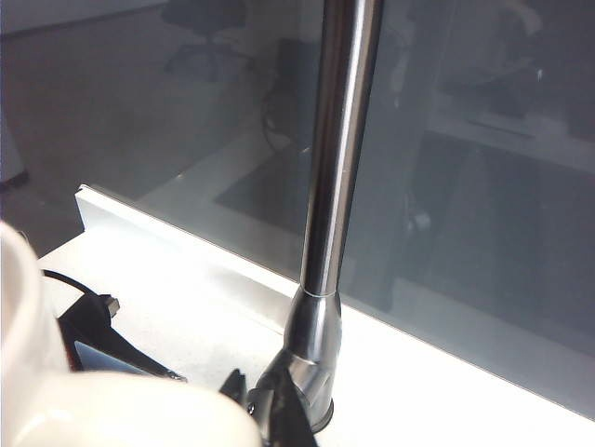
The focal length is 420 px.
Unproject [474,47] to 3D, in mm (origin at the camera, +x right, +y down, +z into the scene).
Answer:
(94, -95, 233)

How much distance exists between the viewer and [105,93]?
0.40 meters

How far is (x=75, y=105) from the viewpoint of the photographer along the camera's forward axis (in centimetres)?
43.2

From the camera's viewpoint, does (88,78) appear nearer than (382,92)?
No

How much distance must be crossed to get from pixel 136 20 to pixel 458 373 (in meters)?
0.37

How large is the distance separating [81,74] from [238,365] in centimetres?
30.9

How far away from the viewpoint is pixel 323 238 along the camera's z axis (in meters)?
0.23

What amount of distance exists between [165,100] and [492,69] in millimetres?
254

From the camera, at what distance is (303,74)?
282mm

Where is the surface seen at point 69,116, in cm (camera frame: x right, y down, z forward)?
(-24.6, -11.1, 44.8)

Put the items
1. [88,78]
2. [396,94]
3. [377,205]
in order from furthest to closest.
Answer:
1. [88,78]
2. [377,205]
3. [396,94]

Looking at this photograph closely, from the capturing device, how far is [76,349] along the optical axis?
234 millimetres

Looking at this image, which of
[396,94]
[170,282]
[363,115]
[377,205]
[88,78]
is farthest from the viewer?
[170,282]

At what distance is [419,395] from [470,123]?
23.1 centimetres

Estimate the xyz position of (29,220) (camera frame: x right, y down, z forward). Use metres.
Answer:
(-0.350, -0.002, 0.544)

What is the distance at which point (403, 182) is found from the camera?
0.29 m

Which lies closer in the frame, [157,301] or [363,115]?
[363,115]

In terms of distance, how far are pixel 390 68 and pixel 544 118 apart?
0.296 ft

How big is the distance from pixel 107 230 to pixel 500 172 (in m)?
0.43

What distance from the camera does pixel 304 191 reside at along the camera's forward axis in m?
0.33

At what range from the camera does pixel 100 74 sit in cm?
38.9

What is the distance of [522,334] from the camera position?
0.31 metres

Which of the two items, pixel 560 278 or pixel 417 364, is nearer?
pixel 560 278
